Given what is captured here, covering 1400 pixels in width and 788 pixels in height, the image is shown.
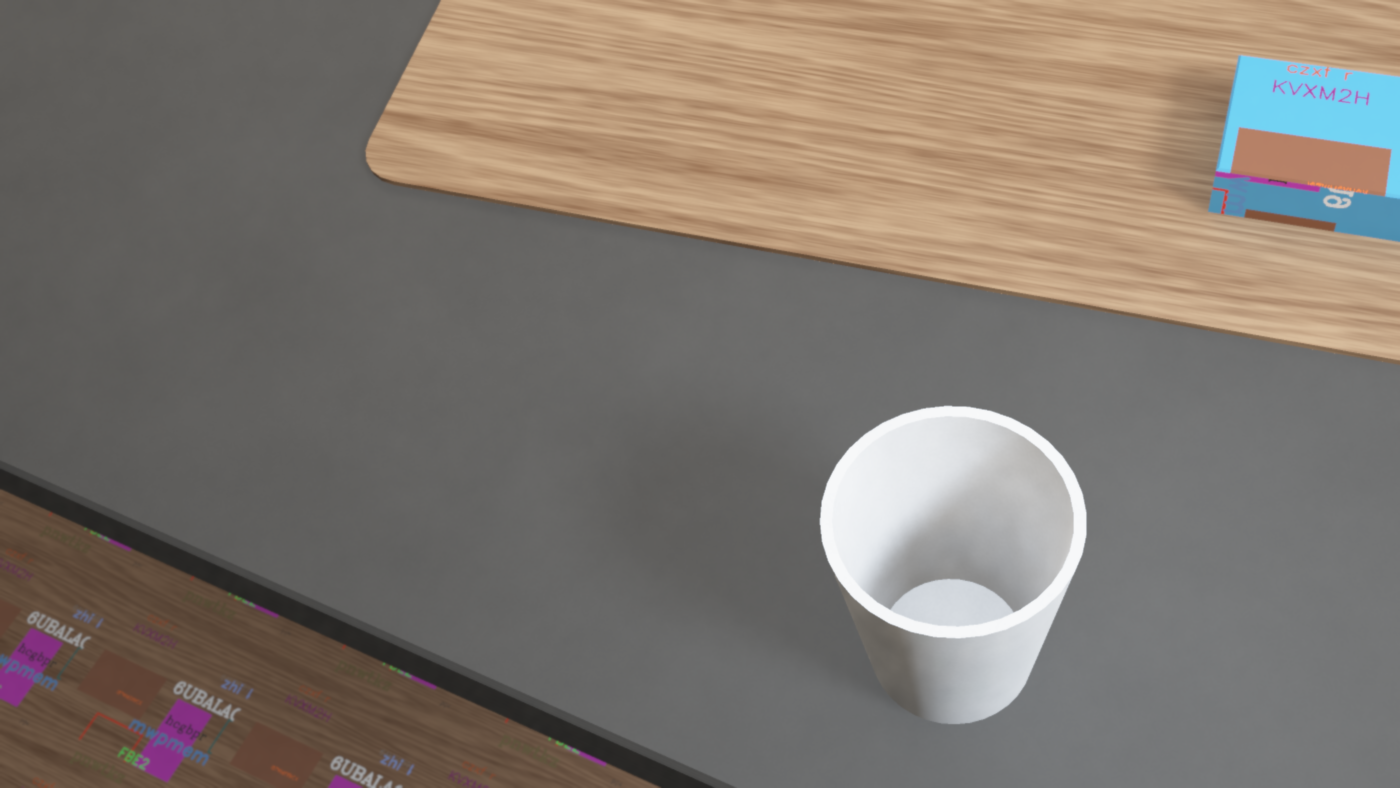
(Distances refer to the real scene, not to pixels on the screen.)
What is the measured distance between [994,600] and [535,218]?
0.217 m

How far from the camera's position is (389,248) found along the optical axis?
2.084 feet

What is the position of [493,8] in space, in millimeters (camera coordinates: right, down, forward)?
(-79, -148, 691)

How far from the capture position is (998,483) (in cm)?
49.4

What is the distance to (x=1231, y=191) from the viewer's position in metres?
0.587

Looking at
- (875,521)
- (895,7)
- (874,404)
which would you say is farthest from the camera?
(895,7)

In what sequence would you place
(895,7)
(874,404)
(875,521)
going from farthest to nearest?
1. (895,7)
2. (874,404)
3. (875,521)

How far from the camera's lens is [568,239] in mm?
628

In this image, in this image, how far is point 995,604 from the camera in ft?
1.737

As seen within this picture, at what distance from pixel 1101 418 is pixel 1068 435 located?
12 millimetres

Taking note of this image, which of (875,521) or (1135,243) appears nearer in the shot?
(875,521)

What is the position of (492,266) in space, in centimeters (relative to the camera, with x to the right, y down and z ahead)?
(-7.2, -4.4, 62.5)

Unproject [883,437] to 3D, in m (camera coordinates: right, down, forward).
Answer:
(0.049, 0.012, 0.478)

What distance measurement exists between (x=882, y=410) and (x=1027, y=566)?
0.088 metres

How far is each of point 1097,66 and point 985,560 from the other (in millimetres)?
211

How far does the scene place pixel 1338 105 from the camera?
589mm

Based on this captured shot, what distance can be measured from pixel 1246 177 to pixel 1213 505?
0.112 metres

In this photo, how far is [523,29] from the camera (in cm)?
68.3

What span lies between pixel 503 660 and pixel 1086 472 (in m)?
0.188

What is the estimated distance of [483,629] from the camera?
1.801 ft

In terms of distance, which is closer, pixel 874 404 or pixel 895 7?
pixel 874 404

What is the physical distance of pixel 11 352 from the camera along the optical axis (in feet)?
2.064
